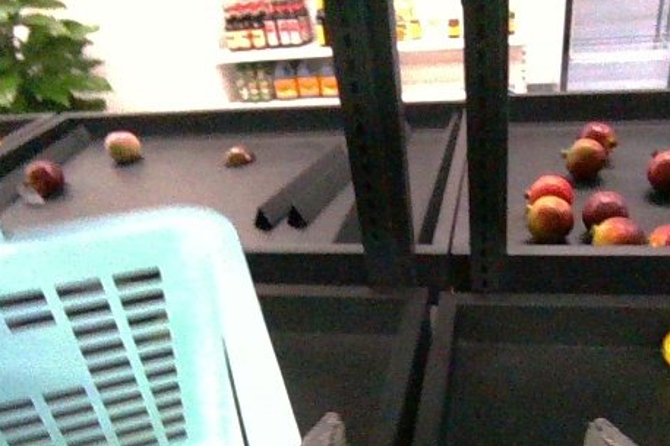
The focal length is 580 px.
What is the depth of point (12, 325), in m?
0.328
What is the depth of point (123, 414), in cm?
38.4
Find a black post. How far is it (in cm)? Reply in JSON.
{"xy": [482, 146], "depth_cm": 72.8}
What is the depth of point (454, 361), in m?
0.798
